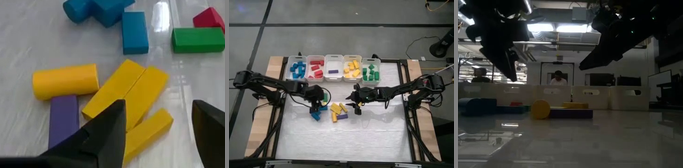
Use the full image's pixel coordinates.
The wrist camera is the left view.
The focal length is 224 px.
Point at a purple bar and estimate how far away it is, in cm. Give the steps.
Position in the image: (63, 119)
Edge pixels: (49, 122), (79, 122)
Apparent size = 79 - 49 = 30 px
True size ≈ 2.7 cm
Distance = focal length × true size / apparent size = 224 × 2.7 / 30 = 20.2 cm
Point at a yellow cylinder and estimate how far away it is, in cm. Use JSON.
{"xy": [65, 80], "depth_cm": 21.4}
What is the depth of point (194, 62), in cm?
26.3
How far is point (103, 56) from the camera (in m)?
0.266
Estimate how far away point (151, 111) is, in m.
0.225
